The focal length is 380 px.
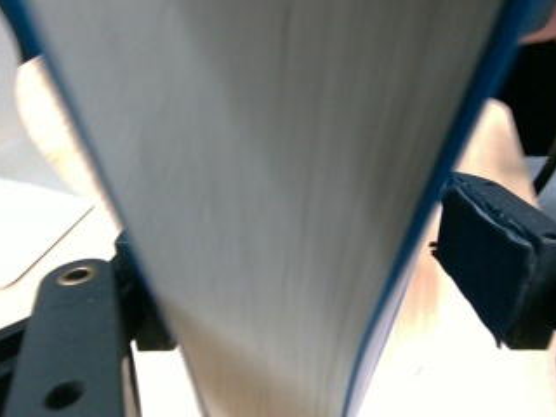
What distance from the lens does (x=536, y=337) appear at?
0.258ft

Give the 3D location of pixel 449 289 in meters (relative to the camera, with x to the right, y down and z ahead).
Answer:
(0.113, 0.053, 0.241)

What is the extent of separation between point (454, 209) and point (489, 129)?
1.133ft

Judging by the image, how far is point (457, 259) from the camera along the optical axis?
94 millimetres

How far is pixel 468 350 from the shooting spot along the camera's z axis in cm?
21.1

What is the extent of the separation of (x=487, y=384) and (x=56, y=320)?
215 millimetres

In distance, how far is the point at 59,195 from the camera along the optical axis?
0.312 meters

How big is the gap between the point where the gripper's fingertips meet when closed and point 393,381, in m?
0.136

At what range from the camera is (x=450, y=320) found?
0.738ft

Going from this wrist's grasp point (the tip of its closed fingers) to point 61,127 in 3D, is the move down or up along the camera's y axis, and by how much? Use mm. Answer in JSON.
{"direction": "up", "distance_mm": 83}

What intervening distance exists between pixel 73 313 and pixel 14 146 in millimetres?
280

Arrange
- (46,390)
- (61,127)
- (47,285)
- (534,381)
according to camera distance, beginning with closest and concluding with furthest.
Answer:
(46,390)
(47,285)
(534,381)
(61,127)

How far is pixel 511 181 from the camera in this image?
1.044 feet

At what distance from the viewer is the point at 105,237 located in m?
0.282

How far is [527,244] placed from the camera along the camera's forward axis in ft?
0.237

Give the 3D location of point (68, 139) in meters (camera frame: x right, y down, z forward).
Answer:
(-0.201, -0.066, 0.375)

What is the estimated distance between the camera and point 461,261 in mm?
93

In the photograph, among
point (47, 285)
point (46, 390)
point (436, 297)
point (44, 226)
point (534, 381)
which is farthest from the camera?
point (44, 226)

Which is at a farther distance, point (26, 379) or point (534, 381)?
point (534, 381)

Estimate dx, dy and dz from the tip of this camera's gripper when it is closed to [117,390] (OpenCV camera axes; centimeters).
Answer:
(-3.9, 2.3, -5.8)

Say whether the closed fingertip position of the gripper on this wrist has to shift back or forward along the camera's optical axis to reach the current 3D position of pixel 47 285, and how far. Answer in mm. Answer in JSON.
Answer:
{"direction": "back", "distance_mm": 38}

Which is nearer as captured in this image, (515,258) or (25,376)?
(25,376)

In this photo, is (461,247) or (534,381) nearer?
(461,247)

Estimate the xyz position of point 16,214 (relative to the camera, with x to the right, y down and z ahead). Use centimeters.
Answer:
(-19.8, 0.5, 29.8)

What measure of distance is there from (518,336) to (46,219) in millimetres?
312

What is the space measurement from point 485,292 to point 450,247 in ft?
0.051

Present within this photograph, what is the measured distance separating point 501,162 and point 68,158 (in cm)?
39.8
